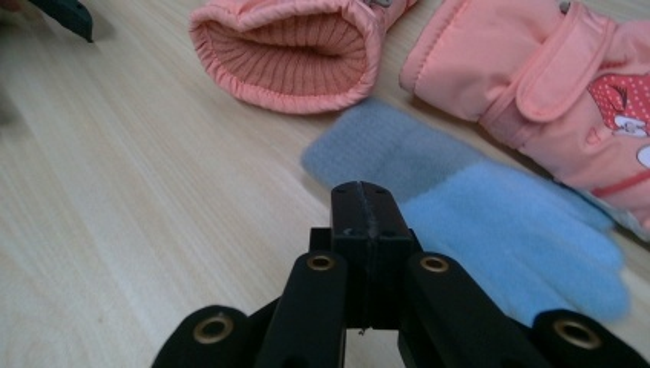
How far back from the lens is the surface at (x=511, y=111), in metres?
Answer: 0.141
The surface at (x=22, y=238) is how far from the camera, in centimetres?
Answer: 15.5
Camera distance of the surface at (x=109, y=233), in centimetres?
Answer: 15.4
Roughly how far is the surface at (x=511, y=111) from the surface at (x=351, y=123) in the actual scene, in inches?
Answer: 2.7
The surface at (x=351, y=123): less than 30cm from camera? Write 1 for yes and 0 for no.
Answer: 1
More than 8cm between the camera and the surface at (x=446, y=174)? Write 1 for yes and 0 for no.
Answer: 1
